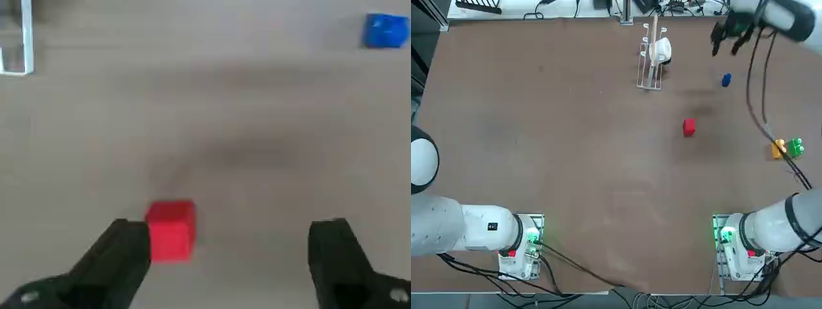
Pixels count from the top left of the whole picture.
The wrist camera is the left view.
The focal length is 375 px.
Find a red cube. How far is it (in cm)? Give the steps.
Position in the image: (171, 231)
Edge pixels: (170, 201), (170, 262)
Apparent span = 262 - 201 = 61 px
True span ≈ 6.7 cm
Depth = focal length · true span / apparent span = 375 · 6.7 / 61 = 41.2 cm
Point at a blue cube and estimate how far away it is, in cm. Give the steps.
Position in the image: (387, 31)
Edge pixels: (363, 31), (410, 31)
Apparent span = 410 - 363 = 47 px
True span ≈ 5.0 cm
Depth = focal length · true span / apparent span = 375 · 5.0 / 47 = 39.9 cm
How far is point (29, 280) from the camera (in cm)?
46.1
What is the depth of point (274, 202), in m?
0.44
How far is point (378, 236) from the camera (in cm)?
45.8
